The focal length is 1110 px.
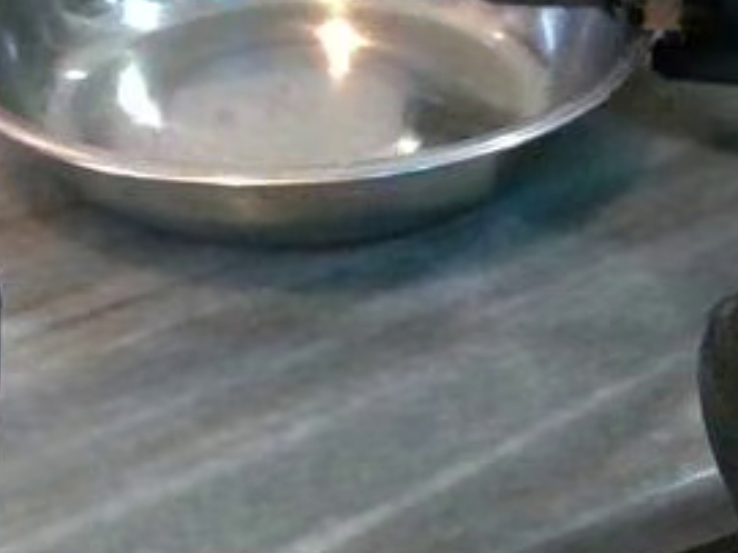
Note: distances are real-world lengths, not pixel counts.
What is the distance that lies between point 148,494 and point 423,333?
0.197 ft

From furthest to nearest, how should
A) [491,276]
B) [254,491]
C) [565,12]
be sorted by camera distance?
[565,12] > [491,276] > [254,491]

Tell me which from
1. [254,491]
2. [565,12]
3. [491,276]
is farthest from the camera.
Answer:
[565,12]

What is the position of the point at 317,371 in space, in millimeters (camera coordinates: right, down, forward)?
(-10, 17, 200)

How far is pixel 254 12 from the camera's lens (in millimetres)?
310

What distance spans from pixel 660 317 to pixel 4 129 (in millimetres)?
130

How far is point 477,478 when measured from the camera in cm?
18.1

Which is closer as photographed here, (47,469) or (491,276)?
(47,469)

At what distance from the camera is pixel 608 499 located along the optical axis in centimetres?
17.8

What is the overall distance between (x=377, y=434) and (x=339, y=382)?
0.014 m

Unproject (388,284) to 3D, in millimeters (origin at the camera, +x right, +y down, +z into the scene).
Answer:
(3, 2, 219)

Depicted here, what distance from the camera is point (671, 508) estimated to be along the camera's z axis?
179 millimetres

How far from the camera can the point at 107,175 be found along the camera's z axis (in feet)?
0.681

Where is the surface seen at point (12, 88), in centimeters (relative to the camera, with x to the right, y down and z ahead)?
(-8.6, -4.5, 26.0)

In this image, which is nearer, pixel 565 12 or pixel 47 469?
pixel 47 469

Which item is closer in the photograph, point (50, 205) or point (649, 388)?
point (649, 388)

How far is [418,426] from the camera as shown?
19.0cm

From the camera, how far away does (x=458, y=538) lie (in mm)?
172

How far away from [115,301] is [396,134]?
0.083 meters

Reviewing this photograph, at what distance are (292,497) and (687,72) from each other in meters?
0.129

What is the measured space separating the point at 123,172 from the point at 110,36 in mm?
107

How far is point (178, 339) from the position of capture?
206 millimetres

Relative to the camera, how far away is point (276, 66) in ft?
0.944
